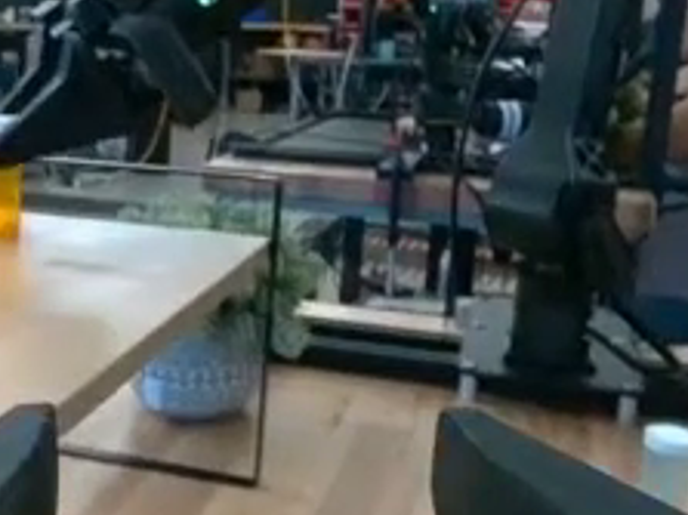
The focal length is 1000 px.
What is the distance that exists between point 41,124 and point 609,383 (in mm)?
436

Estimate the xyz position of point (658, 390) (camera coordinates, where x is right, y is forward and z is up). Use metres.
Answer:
(0.213, 0.733, -0.092)

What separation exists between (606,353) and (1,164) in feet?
1.537

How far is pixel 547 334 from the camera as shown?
2.466 ft

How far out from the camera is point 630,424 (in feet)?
2.363

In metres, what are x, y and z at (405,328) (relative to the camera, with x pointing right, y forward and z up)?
(0.047, 0.843, -0.059)

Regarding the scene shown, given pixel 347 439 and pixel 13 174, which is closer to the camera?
pixel 13 174

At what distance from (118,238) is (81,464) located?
15.1 centimetres

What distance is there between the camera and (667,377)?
2.422 feet

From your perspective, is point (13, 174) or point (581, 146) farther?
point (581, 146)

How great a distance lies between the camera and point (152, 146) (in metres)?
0.539

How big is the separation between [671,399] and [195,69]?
422 mm

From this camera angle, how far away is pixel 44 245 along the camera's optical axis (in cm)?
49.0

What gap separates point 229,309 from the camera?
61.9cm

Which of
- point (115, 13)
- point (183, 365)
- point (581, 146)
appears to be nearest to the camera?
point (115, 13)

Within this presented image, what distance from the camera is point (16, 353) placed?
13.18 inches

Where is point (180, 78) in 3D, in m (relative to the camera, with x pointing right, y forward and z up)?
(-0.083, 0.500, 0.090)

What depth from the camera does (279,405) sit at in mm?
697

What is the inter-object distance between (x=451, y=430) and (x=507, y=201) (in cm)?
62.9

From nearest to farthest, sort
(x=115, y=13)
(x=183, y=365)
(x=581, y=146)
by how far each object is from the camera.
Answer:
1. (x=115, y=13)
2. (x=183, y=365)
3. (x=581, y=146)

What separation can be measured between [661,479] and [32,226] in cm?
35.6

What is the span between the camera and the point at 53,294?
1.331 feet
